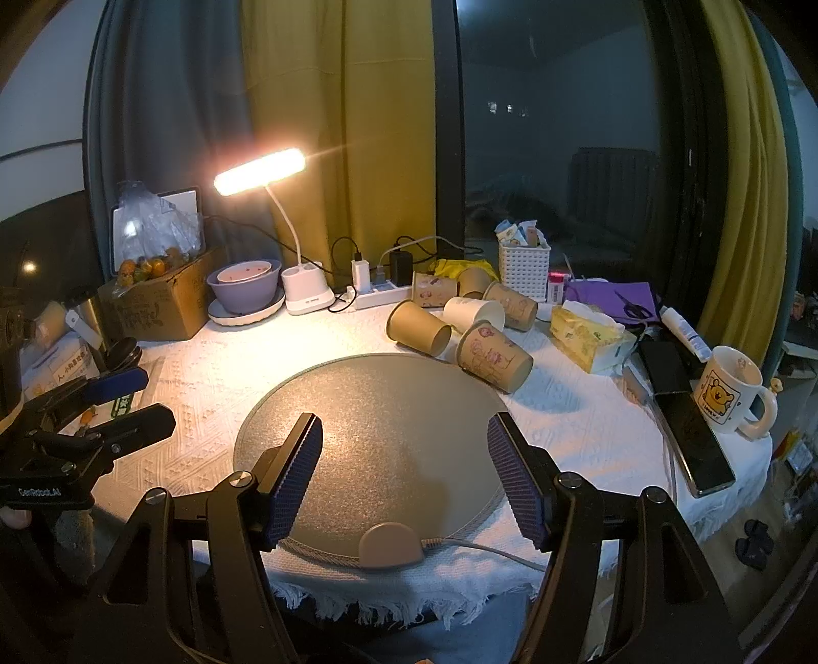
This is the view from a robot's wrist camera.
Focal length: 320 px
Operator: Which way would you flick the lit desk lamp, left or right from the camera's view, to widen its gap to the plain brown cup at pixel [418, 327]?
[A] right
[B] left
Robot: B
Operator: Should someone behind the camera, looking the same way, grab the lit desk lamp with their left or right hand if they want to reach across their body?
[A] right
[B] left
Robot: A
